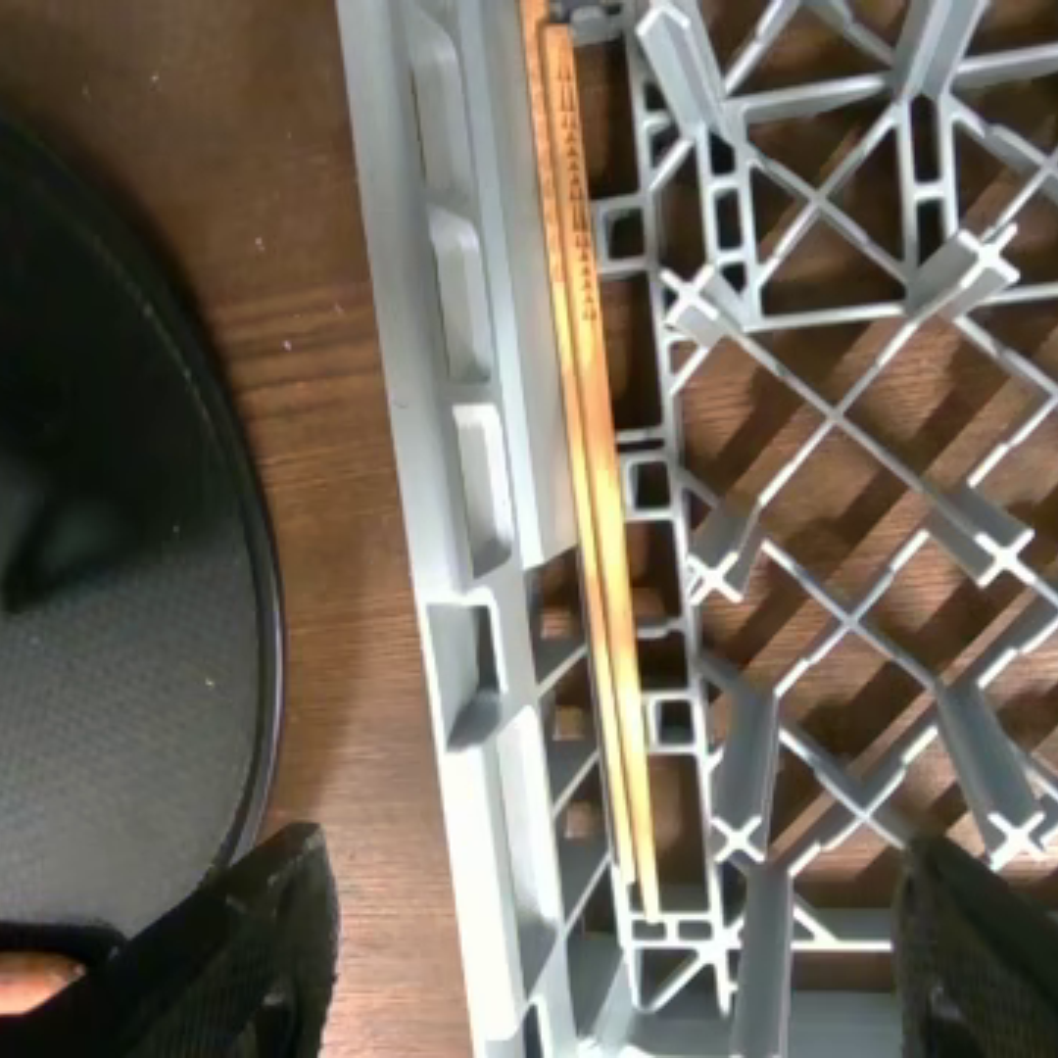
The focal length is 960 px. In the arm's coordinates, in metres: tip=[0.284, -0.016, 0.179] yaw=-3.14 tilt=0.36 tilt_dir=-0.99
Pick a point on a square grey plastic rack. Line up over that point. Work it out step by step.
Square grey plastic rack: pixel (462, 298)
Going straight down, the gripper lands at: (735, 567)
Gap right in the picture ~ -0.055 m
Gap up in the picture ~ 0.069 m
Picture right, in the arm's axes = (cos(yaw), sin(yaw)) = (cos(-3.14), sin(-3.14)) = (-1.000, -0.002)
Picture up, in the arm's axes = (-sin(yaw), cos(yaw)) = (0.002, -1.000)
Move = gap right * picture right + gap up * picture up = -0.055 * (-1.000, -0.002) + 0.069 * (0.002, -1.000) = (0.055, -0.069) m
Target = tip + move = (0.284, -0.016) + (0.055, -0.069) = (0.339, -0.085) m
Length of the move = sqrt(0.055**2 + (-0.069)**2) = 0.088 m
Already lined up (within 0.02 m)? 0.088 >= 0.02, so no
